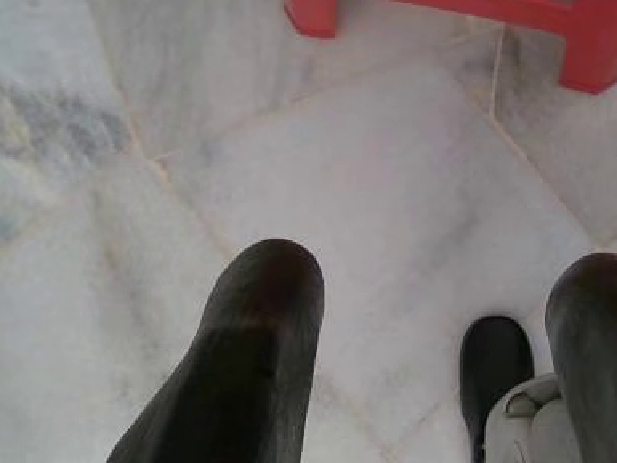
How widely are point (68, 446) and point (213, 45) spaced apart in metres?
0.441

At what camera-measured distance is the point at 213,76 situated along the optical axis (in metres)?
0.695

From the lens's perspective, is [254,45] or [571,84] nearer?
[571,84]

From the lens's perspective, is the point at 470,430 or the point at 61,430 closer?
the point at 470,430

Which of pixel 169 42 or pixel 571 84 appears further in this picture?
pixel 169 42

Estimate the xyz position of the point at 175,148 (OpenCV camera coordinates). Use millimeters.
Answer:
(-135, -85, 697)

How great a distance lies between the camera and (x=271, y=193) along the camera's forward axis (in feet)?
2.207

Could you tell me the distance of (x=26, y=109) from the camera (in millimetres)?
736

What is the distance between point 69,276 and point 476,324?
0.422 meters

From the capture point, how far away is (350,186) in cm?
65.7

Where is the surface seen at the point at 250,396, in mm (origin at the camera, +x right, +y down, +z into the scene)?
(-6, 17, 69)

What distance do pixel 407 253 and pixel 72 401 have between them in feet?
1.241

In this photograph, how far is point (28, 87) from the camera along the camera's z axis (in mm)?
738

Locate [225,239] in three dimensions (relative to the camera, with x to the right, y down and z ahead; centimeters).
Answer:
(-8.3, 0.9, 67.8)

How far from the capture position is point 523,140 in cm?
62.8

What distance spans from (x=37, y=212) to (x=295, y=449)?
2.290 feet

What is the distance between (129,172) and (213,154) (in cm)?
9.2

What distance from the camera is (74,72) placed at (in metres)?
0.728

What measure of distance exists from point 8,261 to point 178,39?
0.294 metres

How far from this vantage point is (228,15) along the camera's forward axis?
2.291 ft

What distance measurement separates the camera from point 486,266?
625 millimetres
